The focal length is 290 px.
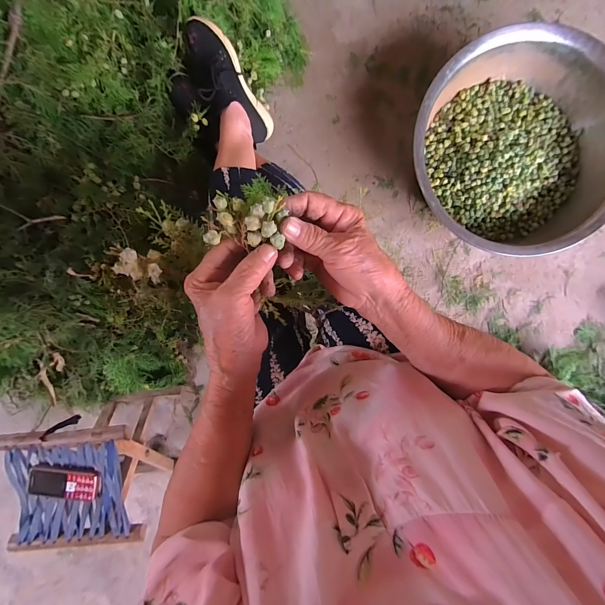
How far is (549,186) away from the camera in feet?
2.205

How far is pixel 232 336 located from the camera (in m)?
0.240

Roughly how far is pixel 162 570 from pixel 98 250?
53.6 centimetres

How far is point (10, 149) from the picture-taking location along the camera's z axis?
53.1 centimetres

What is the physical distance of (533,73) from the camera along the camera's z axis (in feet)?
2.128

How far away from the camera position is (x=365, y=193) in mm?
752

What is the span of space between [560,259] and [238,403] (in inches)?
34.67

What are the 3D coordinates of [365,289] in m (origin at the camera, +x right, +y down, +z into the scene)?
(0.055, -0.011, 0.255)

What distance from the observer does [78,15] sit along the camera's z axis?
0.561 m

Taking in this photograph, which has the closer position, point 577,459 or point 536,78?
point 577,459

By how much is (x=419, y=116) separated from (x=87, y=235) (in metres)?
0.699

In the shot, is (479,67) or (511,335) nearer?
(479,67)

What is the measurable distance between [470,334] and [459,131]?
610 millimetres

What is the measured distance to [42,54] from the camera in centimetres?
53.3

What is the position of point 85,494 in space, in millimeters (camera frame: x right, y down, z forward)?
(-418, 371, 562)

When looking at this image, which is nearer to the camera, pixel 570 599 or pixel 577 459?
pixel 570 599

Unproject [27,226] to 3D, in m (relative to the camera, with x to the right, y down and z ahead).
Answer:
(-0.540, -0.149, 0.573)

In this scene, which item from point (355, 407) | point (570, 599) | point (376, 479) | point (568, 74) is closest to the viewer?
point (570, 599)

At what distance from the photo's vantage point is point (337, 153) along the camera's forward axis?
0.748 meters

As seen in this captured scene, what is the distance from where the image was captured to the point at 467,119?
668 mm

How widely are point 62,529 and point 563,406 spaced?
82.5 cm

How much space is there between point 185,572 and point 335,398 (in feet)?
0.619

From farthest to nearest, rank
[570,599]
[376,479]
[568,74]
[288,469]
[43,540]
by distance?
[568,74], [43,540], [288,469], [376,479], [570,599]
